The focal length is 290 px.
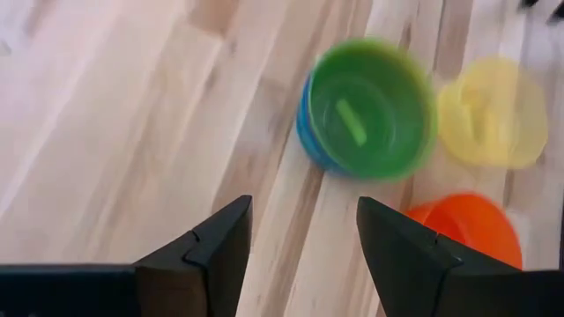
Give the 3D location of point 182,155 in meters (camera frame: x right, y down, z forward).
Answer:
(-0.085, -0.005, 0.241)

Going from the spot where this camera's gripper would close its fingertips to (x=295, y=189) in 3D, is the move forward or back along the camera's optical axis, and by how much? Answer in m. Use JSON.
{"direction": "forward", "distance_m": 0.154}

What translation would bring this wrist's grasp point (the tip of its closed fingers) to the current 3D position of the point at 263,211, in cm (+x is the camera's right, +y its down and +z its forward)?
(-2.8, 2.6, 14.2)

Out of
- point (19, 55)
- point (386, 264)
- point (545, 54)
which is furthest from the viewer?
point (545, 54)

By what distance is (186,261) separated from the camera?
0.198ft

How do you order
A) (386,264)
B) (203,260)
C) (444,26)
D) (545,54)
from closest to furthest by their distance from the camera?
1. (203,260)
2. (386,264)
3. (444,26)
4. (545,54)

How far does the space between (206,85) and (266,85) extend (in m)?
0.055

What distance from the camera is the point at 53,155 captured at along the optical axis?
214 millimetres

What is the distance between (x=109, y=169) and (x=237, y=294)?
0.612ft

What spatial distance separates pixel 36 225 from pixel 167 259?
21.2 centimetres

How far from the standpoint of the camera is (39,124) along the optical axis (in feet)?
0.706

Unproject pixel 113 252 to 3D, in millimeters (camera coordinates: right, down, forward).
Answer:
(-130, 69, 215)

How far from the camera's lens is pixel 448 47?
1.141 feet

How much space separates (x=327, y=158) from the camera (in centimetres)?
22.7

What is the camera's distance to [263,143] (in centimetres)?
26.2

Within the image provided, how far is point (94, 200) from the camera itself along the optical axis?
0.217 metres

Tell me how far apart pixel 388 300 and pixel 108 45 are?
27.5 cm

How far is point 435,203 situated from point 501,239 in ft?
0.285

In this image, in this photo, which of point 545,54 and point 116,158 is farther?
point 545,54

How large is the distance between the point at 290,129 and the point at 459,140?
0.200 metres

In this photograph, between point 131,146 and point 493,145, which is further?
point 493,145

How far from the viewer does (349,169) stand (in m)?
0.221

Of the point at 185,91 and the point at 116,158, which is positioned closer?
the point at 116,158

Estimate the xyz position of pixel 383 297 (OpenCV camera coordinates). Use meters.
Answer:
(0.030, 0.041, 0.085)

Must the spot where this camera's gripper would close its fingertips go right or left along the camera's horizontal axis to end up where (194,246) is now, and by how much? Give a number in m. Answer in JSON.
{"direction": "left", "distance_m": 0.031}

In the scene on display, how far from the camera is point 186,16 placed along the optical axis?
262 mm

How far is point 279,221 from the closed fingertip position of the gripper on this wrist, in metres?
0.150
